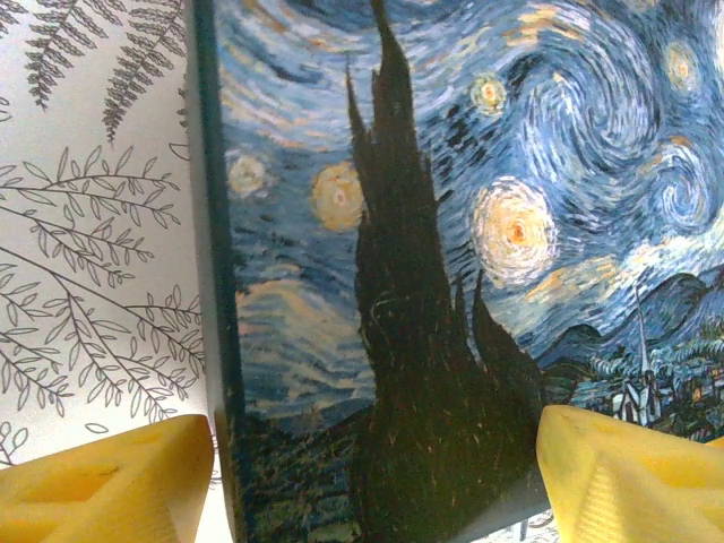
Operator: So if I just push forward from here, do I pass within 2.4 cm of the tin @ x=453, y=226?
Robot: Nope
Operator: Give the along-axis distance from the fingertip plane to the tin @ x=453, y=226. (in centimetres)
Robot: 1.3
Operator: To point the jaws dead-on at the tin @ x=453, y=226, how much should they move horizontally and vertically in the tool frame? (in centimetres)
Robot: 1.5 to the right and 4.2 up
